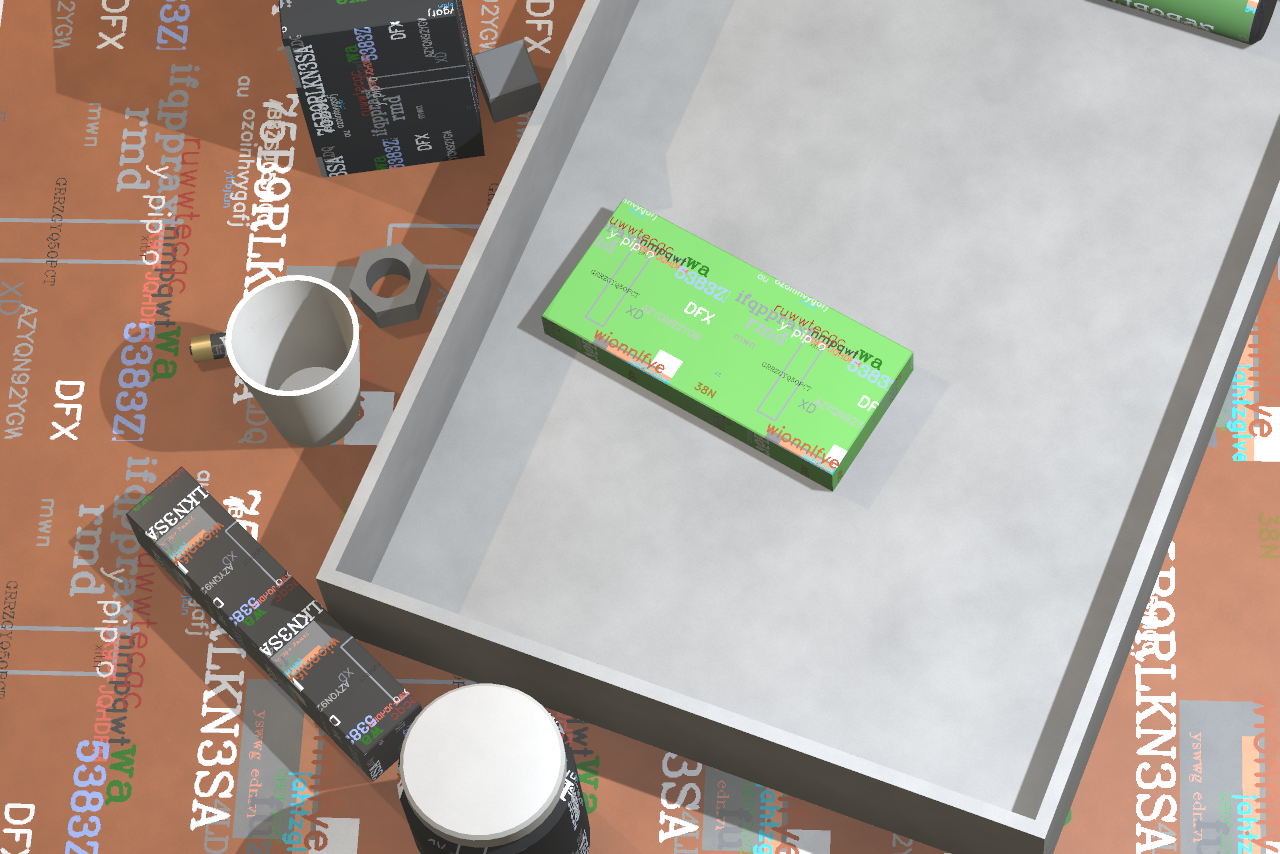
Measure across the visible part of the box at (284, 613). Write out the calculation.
Actual size ≈ 4.5 cm
Edges: (246, 652), (306, 592)
Size in the image = √((306 - 246)² + (652 - 592)²) = 85 px
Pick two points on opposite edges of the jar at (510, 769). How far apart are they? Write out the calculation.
Actual size ≈ 8.9 cm
Edges: (397, 769), (576, 769)
Size in the image = 576 - 397 = 179 px
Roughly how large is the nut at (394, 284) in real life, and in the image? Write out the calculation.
Actual size ≈ 4.4 cm
Edges: (351, 295), (428, 276)
Size in the image = √((428 - 351)² + (295 - 276)²) = 79 px
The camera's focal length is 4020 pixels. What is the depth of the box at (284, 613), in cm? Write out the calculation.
Depth = focal length × actual size / size in the image = 4020 × 4.5 / 85 = 212.8 cm
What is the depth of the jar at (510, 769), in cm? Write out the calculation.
Depth = focal length × actual size / size in the image = 4020 × 8.9 / 179 = 199.9 cm
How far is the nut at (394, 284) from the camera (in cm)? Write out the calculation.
Depth = focal length × actual size / size in the image = 4020 × 4.4 / 79 = 223.9 cm
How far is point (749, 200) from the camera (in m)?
2.24
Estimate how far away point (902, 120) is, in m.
2.26
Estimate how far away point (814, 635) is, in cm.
213.1
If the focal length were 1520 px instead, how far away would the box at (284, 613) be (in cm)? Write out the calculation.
Depth = focal length × actual size / size in the image = 1520 × 4.5 / 85 = 80.5 cm
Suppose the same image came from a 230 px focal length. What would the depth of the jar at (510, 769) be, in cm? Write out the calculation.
Depth = focal length × actual size / size in the image = 230 × 8.9 / 179 = 11.4 cm
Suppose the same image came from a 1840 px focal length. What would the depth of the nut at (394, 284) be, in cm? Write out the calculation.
Depth = focal length × actual size / size in the image = 1840 × 4.4 / 79 = 102.5 cm
